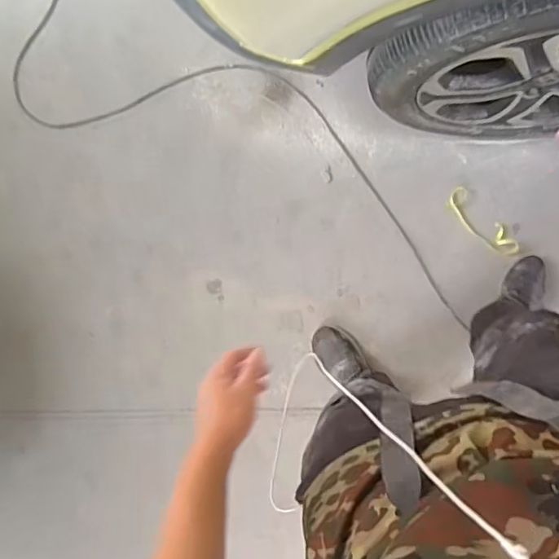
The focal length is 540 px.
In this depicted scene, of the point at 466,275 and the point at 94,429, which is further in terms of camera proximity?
the point at 94,429

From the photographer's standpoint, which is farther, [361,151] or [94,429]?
[94,429]

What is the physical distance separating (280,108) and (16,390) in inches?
38.69

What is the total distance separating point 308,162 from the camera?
1.328m

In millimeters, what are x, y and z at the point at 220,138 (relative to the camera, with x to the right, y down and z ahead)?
(-146, -350, 1349)

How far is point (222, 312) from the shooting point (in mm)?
1352

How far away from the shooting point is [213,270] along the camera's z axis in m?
1.356

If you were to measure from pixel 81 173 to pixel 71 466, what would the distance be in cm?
79.0

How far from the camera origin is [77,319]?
1.391 m

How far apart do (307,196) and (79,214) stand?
59.5 cm

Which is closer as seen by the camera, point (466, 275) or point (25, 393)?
point (466, 275)

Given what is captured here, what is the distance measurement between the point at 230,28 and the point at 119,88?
0.629 metres

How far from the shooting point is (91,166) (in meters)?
1.421

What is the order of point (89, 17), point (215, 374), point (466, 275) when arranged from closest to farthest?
point (215, 374), point (466, 275), point (89, 17)

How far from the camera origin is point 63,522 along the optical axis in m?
1.479

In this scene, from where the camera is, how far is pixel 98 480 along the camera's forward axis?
1.476 metres

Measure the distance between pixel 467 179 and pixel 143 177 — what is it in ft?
2.620

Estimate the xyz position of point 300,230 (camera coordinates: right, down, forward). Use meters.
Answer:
(0.051, -0.122, 1.345)

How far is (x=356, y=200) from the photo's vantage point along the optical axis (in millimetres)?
1317

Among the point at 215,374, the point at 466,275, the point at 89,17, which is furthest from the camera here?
the point at 89,17

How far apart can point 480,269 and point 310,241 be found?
15.86 inches

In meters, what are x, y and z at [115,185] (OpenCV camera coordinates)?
(-0.422, -0.242, 1.400)

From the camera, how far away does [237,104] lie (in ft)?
4.381
